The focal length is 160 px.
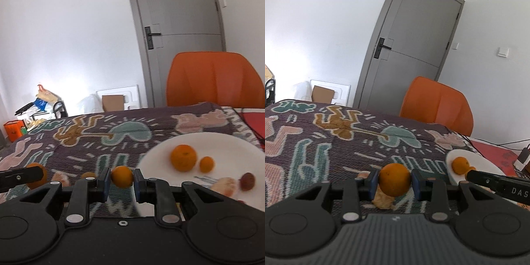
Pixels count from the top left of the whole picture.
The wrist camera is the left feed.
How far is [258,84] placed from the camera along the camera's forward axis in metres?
0.540

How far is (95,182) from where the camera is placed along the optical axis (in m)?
0.096

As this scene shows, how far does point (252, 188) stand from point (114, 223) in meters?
0.217

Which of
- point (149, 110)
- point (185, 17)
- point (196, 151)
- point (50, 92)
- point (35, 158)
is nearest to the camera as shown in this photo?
point (196, 151)

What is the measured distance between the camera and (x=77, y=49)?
1.550 meters

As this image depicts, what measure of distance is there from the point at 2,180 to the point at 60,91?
1.952 metres

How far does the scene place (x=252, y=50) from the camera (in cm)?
84.5

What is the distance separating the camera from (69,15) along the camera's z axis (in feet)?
4.417

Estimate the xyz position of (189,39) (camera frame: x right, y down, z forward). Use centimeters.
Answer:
(57.3, -90.0, 134.5)

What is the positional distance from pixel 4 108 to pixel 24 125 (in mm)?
642

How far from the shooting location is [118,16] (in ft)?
4.360

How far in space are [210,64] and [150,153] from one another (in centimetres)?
62.2

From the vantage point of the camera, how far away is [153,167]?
0.237 meters

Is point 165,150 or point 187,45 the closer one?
point 165,150

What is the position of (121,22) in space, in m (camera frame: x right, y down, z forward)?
(-0.099, -1.086, 1.358)

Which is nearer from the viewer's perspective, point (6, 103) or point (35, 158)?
point (35, 158)

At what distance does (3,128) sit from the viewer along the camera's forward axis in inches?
83.76
